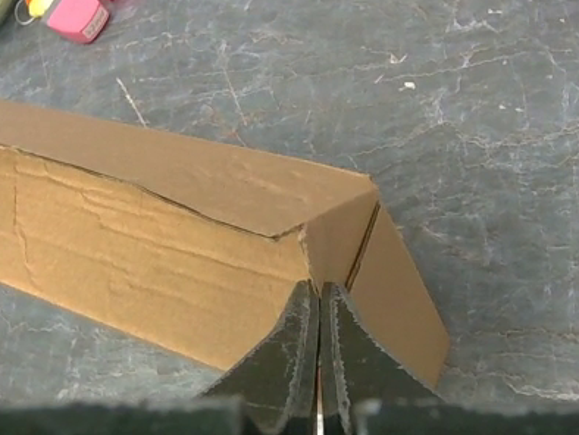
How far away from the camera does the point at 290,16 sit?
0.445 meters

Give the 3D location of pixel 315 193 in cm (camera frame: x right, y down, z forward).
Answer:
(0.7, -0.7, 15.9)

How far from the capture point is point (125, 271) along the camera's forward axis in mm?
190

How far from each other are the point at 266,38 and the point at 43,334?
27.7 cm

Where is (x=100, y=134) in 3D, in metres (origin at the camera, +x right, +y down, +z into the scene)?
(-0.067, -0.030, 0.210)

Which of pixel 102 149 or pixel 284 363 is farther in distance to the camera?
pixel 102 149

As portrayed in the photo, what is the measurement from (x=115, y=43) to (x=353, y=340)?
473 mm

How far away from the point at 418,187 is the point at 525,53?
0.112 m

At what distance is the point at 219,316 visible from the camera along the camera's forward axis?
17.1 centimetres

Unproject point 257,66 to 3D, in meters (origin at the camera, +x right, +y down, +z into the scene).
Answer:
(-0.023, -0.115, 0.440)

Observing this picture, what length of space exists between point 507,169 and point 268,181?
0.722ft

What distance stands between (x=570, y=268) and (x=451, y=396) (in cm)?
9.6

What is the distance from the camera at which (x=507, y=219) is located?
32.7cm

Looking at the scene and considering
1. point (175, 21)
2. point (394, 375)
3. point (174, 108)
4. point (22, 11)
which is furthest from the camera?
point (22, 11)

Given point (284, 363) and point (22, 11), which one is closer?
point (284, 363)

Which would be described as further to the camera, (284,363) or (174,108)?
(174,108)

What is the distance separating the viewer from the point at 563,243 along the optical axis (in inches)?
12.24

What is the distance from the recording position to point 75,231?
0.674 ft

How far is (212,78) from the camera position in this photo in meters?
0.453

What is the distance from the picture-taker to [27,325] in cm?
44.0

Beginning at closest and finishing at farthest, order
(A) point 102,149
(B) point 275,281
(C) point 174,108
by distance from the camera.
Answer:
1. (B) point 275,281
2. (A) point 102,149
3. (C) point 174,108

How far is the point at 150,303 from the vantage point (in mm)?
182

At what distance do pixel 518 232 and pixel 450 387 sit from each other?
9.6 centimetres
